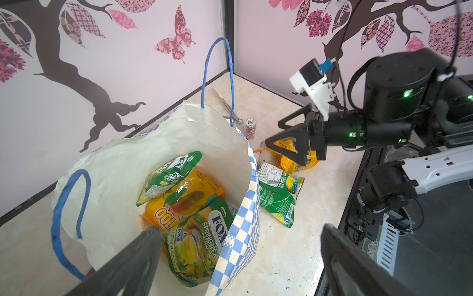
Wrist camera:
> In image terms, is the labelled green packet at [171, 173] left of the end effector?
yes
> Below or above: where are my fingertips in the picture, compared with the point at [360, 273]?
above
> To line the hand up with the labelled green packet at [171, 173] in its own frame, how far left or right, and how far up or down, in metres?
left 0.142, down 0.126
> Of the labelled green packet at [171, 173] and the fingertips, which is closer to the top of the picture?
the labelled green packet at [171, 173]
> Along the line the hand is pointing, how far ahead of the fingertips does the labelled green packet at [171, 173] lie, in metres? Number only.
0.223
